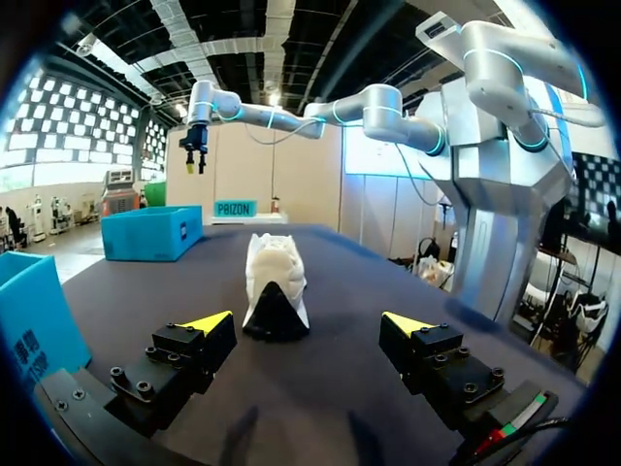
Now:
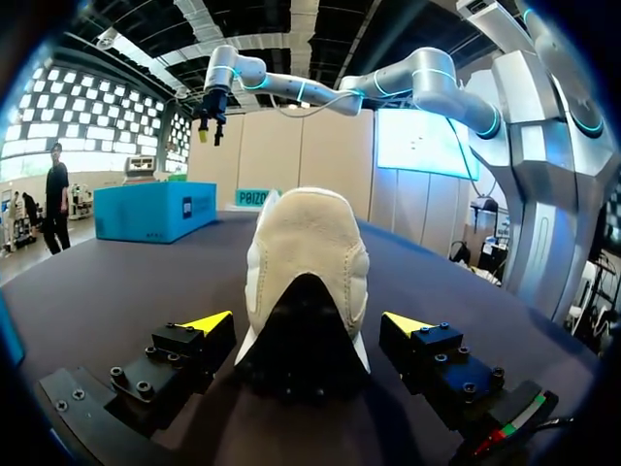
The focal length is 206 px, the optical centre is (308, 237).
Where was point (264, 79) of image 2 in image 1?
[239, 111]
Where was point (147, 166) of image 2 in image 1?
[127, 178]
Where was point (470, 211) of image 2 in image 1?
[438, 208]
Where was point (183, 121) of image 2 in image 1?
[158, 128]
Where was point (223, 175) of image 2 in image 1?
[201, 186]
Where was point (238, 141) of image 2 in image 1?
[213, 151]
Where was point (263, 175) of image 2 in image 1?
[239, 186]
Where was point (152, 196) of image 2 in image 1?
[157, 223]
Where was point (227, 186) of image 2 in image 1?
[204, 197]
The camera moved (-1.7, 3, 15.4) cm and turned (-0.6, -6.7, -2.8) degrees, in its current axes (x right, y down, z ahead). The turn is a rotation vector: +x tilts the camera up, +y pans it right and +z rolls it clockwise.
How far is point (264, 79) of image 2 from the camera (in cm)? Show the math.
In image 1: (239, 111)
Lens distortion: too large to triangulate
Estimated depth ≈ 55.6 cm
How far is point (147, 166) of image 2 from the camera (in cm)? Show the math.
In image 1: (127, 178)
Lens distortion: too large to triangulate
Estimated depth ≈ 263.7 cm
